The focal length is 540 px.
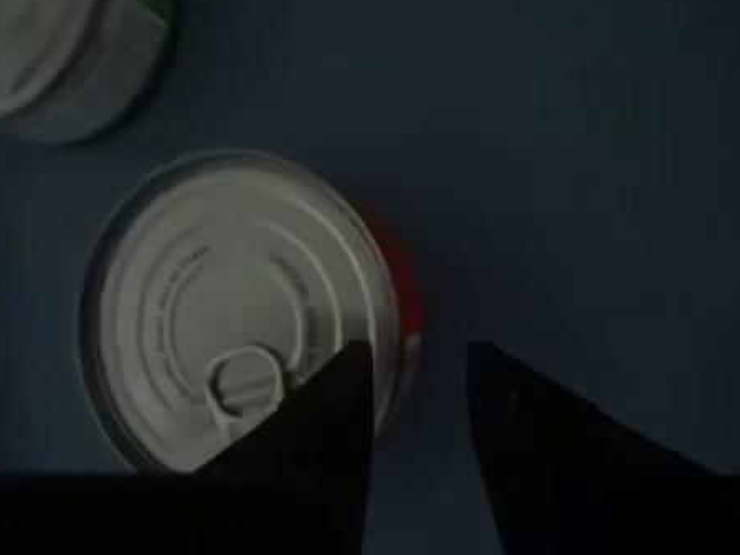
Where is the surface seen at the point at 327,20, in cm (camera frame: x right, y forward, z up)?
(-1.2, 15.2, 7.3)

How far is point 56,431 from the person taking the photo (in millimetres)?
179

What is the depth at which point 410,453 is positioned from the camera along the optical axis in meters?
0.145

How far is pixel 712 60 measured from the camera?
0.124 meters

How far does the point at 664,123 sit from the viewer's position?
0.127 m

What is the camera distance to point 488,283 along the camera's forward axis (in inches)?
5.47

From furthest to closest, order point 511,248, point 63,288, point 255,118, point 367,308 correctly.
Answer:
point 63,288
point 255,118
point 511,248
point 367,308

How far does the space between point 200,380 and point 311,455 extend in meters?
0.069

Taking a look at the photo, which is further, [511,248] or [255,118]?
[255,118]

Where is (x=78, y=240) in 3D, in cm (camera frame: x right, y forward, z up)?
(-9.6, 17.7, 1.2)

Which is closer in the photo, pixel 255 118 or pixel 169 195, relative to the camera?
pixel 169 195

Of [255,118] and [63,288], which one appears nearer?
[255,118]

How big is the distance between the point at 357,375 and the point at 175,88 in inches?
4.86

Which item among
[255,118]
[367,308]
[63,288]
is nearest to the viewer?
[367,308]

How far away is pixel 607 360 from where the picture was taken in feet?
0.428

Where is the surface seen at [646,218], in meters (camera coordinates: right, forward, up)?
(0.067, 0.128, 0.014)

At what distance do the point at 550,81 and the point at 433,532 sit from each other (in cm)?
12.2

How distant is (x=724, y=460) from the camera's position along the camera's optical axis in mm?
123

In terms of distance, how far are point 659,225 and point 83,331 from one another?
14.4cm

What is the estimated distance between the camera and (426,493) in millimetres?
143

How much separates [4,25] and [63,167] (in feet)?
0.149

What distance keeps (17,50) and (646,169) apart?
169 millimetres

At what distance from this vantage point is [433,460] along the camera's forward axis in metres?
0.143
